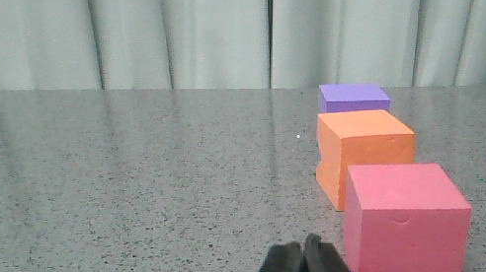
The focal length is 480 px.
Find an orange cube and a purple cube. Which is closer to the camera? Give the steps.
Orange cube: at (356, 137), depth ≈ 35.3 cm
Purple cube: at (336, 98), depth ≈ 45.6 cm
Comparison: 35.3 < 45.6
Closer to the camera: orange cube
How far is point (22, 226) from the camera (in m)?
0.355
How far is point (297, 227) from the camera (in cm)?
35.3
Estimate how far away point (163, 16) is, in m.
0.665
